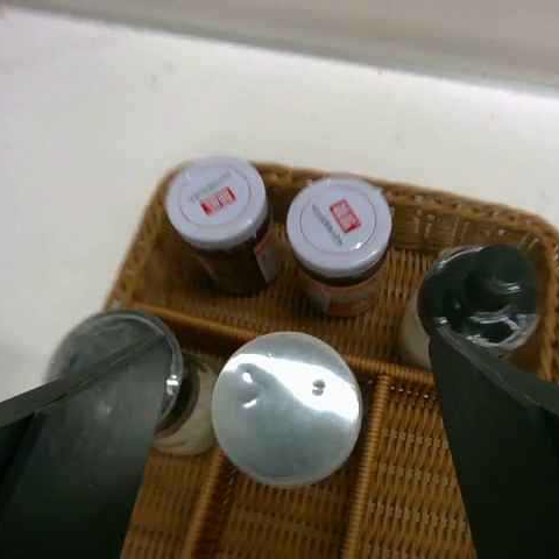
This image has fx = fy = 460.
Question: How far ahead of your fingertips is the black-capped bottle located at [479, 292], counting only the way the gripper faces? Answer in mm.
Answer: roughly 51mm

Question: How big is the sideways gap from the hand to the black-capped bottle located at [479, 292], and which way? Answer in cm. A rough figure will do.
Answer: 8cm to the right

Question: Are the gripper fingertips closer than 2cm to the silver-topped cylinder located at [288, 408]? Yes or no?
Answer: no

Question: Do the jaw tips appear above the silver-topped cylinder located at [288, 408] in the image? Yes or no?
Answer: yes

